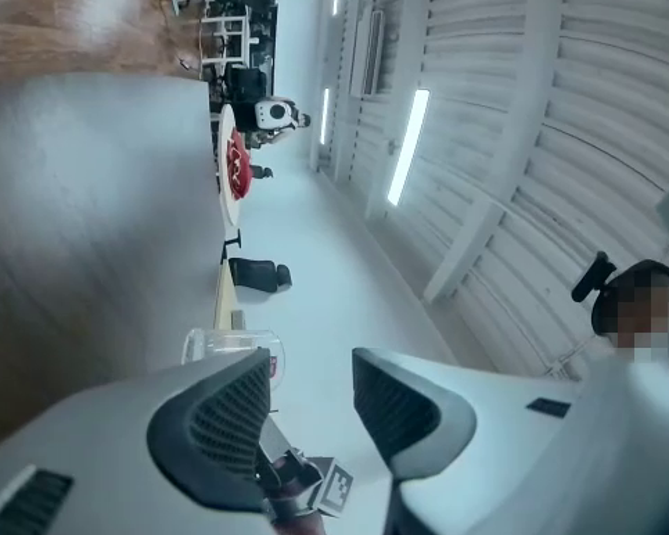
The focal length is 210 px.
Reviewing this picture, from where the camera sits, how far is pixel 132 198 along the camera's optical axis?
27.0cm

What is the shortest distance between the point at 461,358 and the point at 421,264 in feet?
4.620

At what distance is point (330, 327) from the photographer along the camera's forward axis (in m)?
2.273

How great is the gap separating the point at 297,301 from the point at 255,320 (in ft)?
1.743

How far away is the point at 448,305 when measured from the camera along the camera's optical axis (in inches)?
100.53

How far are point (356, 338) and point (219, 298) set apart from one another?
157.9 centimetres

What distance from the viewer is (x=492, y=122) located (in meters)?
1.576

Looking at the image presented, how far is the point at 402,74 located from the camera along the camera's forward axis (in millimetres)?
2121

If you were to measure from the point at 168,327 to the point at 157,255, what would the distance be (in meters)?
0.177

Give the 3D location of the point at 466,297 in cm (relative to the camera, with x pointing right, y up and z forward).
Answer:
(157.9, -38.3, 236.1)

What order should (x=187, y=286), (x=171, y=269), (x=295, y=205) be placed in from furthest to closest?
1. (x=295, y=205)
2. (x=187, y=286)
3. (x=171, y=269)

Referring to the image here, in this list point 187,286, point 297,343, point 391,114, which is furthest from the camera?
point 391,114

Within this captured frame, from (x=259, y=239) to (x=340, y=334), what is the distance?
1938mm

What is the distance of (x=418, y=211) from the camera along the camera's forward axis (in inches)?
115.66

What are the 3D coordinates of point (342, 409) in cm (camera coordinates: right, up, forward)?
(9.5, -124.5, 169.5)

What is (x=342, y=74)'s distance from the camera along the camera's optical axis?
360.2cm

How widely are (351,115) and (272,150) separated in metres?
2.363

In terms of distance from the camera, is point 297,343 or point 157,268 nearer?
point 157,268

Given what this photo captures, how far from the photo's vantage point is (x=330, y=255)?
3143 mm

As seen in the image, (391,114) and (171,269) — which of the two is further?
(391,114)

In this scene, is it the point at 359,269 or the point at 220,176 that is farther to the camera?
the point at 359,269

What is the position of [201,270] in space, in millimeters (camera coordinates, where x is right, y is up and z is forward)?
(-500, -23, 703)

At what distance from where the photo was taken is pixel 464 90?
5.570 feet
